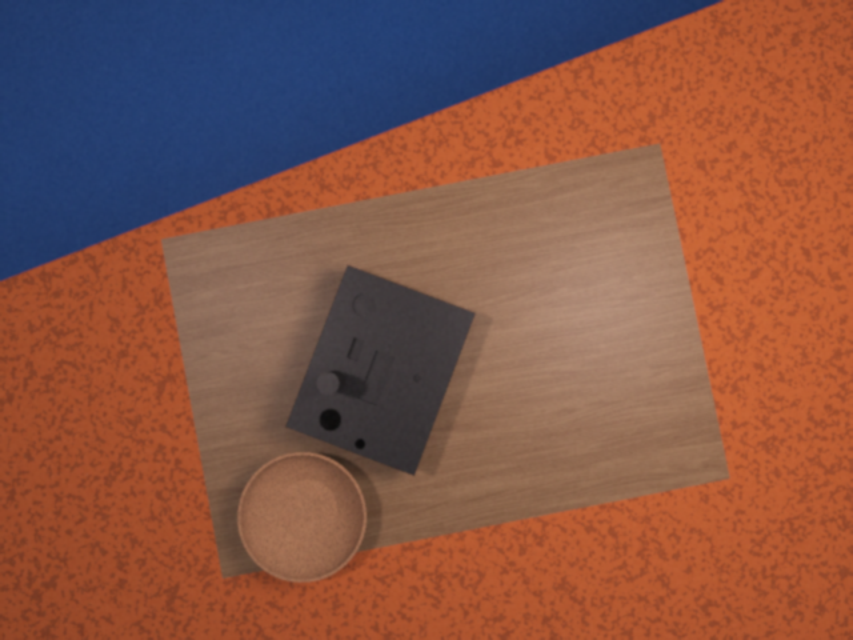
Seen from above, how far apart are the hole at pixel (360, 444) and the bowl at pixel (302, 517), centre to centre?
10.0 centimetres
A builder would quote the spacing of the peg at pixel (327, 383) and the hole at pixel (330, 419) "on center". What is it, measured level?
4.1 centimetres
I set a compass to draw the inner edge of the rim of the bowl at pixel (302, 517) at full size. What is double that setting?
13.0 centimetres
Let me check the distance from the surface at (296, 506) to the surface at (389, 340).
21.4 centimetres
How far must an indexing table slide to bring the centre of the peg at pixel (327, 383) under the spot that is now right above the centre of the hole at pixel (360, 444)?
7.1 centimetres
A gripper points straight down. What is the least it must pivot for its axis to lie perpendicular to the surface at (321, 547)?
30°
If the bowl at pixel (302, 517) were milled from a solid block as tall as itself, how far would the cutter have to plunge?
3.1 centimetres
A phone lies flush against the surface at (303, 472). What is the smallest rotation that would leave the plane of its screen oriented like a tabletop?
30°
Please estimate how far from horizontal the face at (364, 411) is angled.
1°
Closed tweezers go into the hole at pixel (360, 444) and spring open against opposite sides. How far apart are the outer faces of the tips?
1.1 centimetres
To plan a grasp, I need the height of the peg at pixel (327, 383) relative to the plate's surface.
5.1 centimetres
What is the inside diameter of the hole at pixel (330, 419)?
2.3 centimetres
